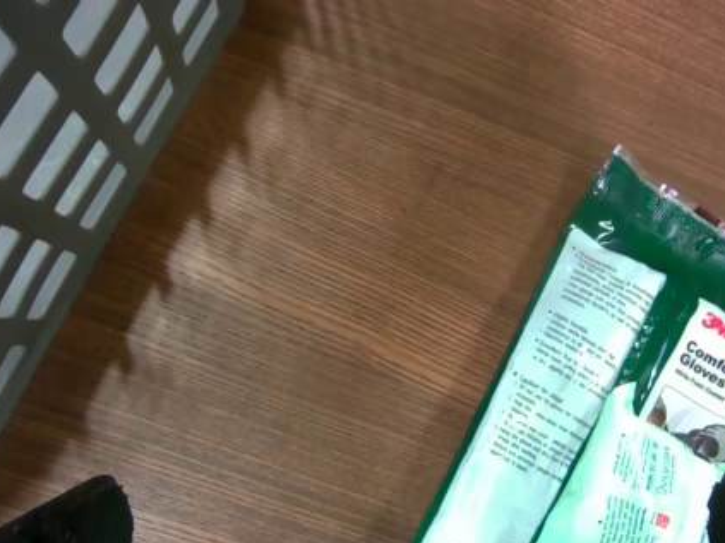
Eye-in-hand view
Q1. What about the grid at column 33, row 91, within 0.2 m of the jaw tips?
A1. Yes.

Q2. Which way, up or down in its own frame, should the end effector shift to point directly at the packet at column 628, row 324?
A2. down

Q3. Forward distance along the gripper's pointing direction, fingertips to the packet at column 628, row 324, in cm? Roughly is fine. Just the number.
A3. 16

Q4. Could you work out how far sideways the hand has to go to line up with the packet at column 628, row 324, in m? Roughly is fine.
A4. 0.10 to the right

